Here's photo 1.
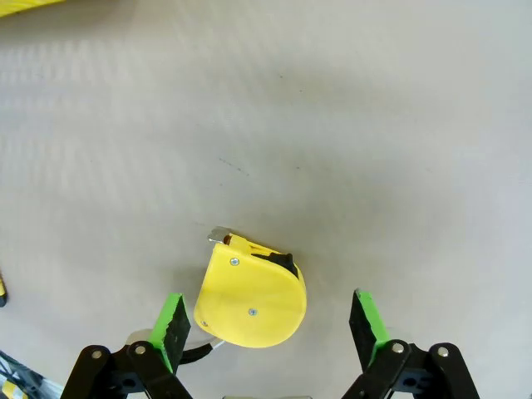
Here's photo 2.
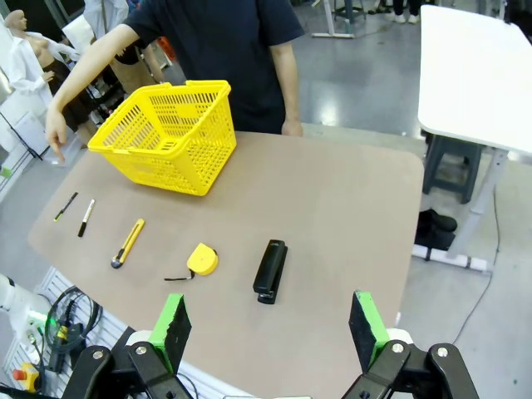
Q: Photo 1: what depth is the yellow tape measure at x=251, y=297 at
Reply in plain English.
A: The yellow tape measure at x=251, y=297 lies at roughly 5.9 inches from the camera.
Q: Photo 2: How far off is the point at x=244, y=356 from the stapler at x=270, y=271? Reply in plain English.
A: A string stretched from the stapler at x=270, y=271 to the point at x=244, y=356 would measure 6.3 inches.
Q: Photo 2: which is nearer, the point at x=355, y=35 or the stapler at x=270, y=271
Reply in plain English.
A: Weighing the point at x=355, y=35 against the stapler at x=270, y=271 for camera distance, the nearer is the stapler at x=270, y=271.
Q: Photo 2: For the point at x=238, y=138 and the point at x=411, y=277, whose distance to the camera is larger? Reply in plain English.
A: Of the point at x=238, y=138 and the point at x=411, y=277, the more distant from the viewpoint is the point at x=411, y=277.
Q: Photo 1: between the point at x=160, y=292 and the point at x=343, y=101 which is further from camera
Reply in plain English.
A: Of the two, the point at x=160, y=292 and the point at x=343, y=101, the farther is the point at x=160, y=292.
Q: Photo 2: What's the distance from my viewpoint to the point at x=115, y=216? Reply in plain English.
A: Looking through the camera, the point at x=115, y=216 is about 31.0 inches away.
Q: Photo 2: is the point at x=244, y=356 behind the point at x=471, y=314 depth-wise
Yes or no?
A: No.
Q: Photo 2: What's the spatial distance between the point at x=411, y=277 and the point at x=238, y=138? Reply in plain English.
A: Straight-line distance, the point at x=411, y=277 to the point at x=238, y=138: 43.4 inches.
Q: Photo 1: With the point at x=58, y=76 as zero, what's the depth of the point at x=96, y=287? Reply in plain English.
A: The camera's distance to the point at x=96, y=287 is greater than its distance to the point at x=58, y=76 by 1.7 inches.
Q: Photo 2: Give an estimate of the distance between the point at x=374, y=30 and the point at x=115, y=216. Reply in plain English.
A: As the crow flies, the point at x=374, y=30 to the point at x=115, y=216 is 136.7 inches.
